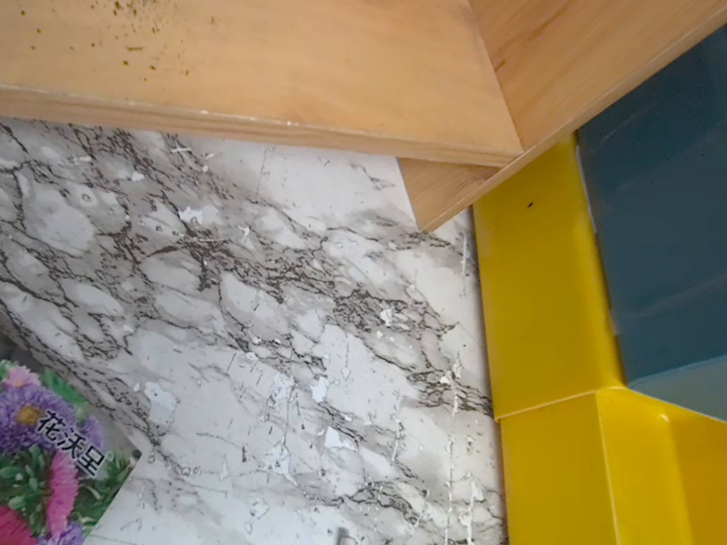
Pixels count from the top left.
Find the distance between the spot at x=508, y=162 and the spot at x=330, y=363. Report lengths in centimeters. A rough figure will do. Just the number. 13
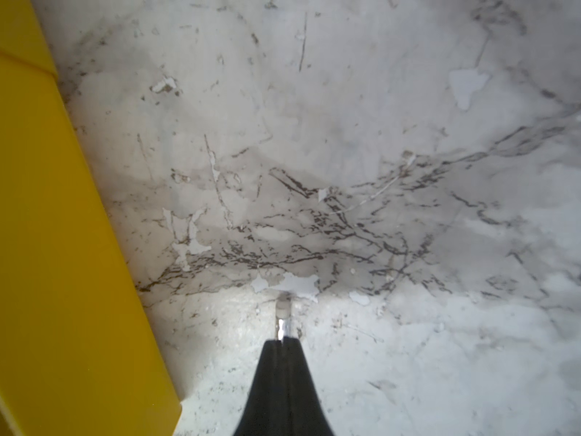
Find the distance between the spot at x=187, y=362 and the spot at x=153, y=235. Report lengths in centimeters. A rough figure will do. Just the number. 7
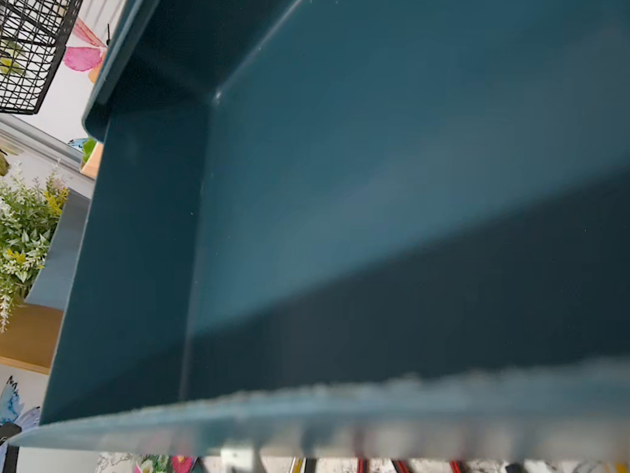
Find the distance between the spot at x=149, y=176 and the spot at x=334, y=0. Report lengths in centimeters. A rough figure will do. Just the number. 10
